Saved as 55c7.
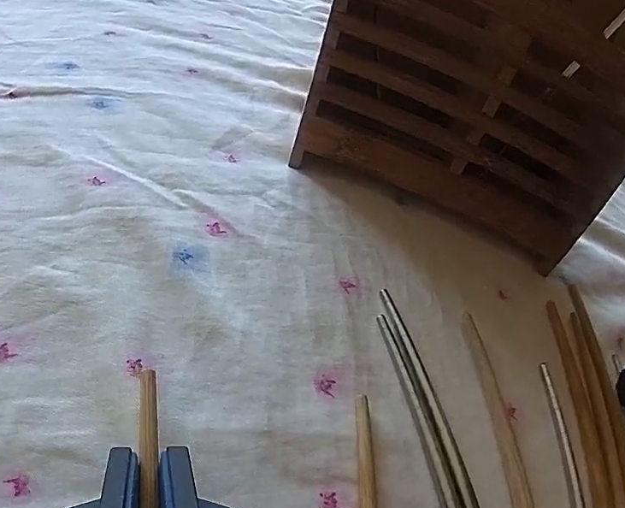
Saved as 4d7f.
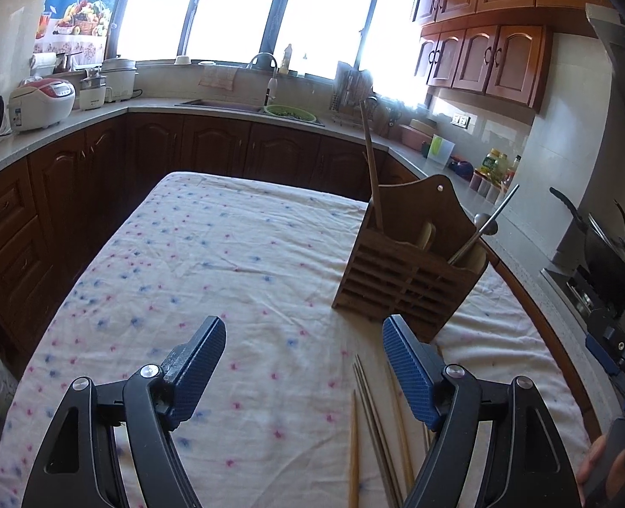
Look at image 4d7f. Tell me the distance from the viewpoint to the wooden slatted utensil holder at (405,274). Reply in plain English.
Depth: 26.5 centimetres.

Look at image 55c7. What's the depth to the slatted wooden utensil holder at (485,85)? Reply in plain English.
I'd estimate 18.9 centimetres.

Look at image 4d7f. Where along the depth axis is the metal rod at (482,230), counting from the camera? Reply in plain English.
It's 26.1 centimetres away.

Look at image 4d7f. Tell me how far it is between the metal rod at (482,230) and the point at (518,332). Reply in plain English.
~25.9 centimetres

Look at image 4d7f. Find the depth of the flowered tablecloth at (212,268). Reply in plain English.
31.3 centimetres.

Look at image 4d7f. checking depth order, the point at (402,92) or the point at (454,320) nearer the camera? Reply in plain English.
The point at (454,320) is closest.

